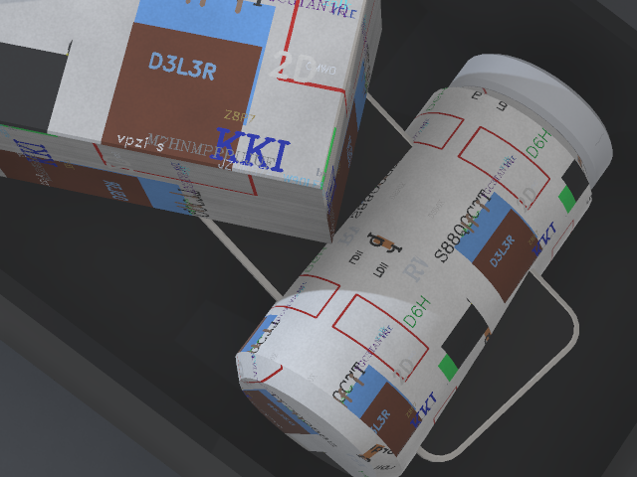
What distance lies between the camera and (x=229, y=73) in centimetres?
50.9

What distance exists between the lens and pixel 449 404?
0.562m

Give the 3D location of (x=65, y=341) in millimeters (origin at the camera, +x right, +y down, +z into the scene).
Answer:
(-76, 31, 517)

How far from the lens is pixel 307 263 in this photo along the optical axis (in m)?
0.568

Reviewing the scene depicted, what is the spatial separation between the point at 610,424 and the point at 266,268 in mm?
144

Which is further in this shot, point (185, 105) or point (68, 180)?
point (68, 180)

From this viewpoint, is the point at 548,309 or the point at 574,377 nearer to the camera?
the point at 548,309

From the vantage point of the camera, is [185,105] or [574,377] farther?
[574,377]

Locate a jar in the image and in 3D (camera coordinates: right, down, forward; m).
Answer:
(426,266), at (0.034, 0.009, 0.549)

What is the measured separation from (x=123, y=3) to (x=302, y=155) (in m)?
0.073

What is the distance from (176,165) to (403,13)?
0.537 ft

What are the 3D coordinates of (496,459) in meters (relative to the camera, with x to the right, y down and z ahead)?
(0.063, 0.078, 0.607)

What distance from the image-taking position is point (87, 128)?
507 millimetres

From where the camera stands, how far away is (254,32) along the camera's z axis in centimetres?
51.2

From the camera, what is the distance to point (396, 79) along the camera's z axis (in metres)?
0.635

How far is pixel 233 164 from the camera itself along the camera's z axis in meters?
0.501

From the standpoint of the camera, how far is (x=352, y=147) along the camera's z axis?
56.1 centimetres

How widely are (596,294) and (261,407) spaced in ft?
0.445
